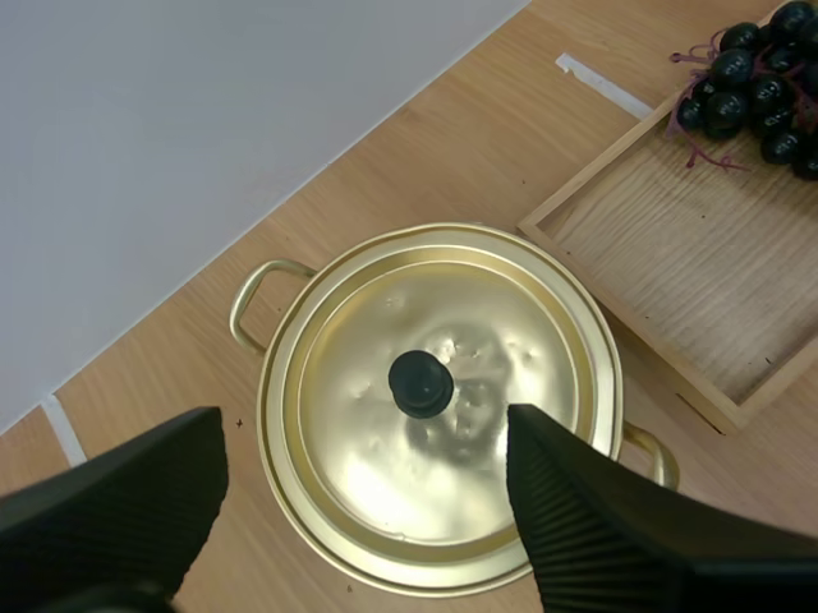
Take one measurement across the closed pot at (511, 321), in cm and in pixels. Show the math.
True size ≈ 17.4 cm
Edge pixels: (319, 555), (550, 257)
Size in the image = √((550 − 319)² + (555 − 257)²) = 377 px
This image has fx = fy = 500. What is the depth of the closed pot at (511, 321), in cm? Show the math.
Distance from the camera = focal length × true size / size in the image = 500 × 17.4 / 377 = 23.1 cm
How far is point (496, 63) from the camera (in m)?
0.387
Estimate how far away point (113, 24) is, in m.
0.229
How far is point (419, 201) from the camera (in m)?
0.359
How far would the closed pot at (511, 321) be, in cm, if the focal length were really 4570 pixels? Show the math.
Distance from the camera = focal length × true size / size in the image = 4570 × 17.4 / 377 = 210.9 cm
